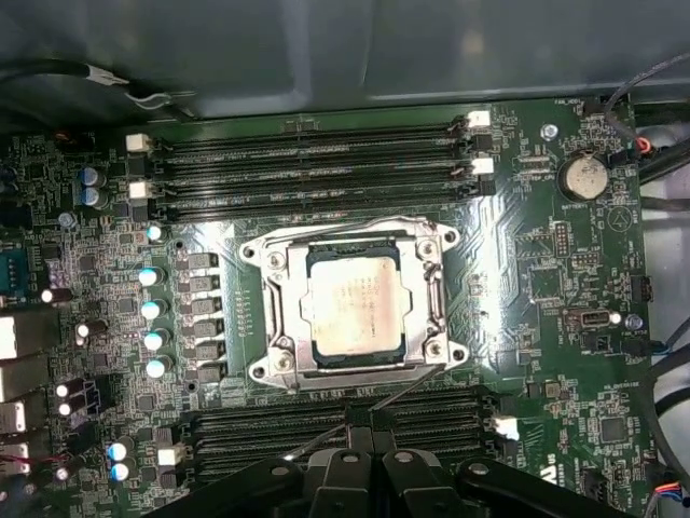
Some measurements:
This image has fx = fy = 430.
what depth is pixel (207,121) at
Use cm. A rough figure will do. Roughly 20 cm
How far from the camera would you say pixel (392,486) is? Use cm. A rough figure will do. Roughly 10 cm
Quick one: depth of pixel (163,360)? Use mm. Roughly 195 mm
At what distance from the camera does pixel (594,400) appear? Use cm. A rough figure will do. Roughly 21 cm
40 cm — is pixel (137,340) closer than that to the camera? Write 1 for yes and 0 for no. 1
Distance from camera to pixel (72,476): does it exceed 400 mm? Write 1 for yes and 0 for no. 0
